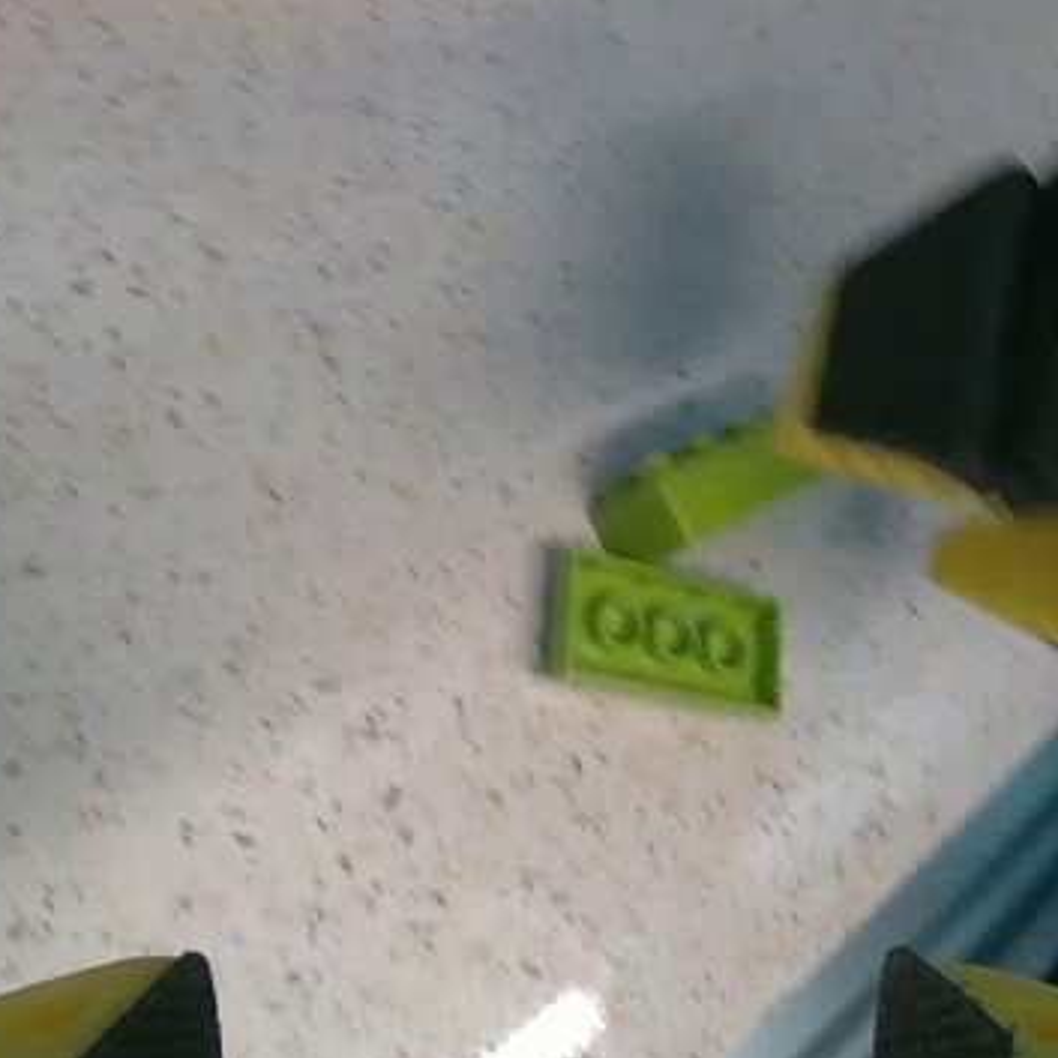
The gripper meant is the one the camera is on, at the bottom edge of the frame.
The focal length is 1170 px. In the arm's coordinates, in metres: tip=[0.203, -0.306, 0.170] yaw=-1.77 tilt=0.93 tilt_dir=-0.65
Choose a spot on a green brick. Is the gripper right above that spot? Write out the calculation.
Green brick: at (642, 627)
Where the gripper would land: (140, 1003)
Gap right in the image ≈ 0.108 m
Gap up in the image ≈ 0.088 m
Image right, in the arm's axes = (cos(yaw), sin(yaw)) = (cos(-1.77), sin(-1.77)) = (-0.198, -0.980)
Image up, in the arm's axes = (-sin(yaw), cos(yaw)) = (0.980, -0.198)
Move = gap right * image right + gap up * image up = 0.108 * (-0.198, -0.980) + 0.088 * (0.980, -0.198) = (0.065, -0.123) m
Target = tip + move = (0.203, -0.306) + (0.065, -0.123) = (0.268, -0.429) m
Length of the move = sqrt(0.065^2 + (-0.123)^2) = 0.139 m
Lined up (within 0.02 m)? 0.139 >= 0.02, so no
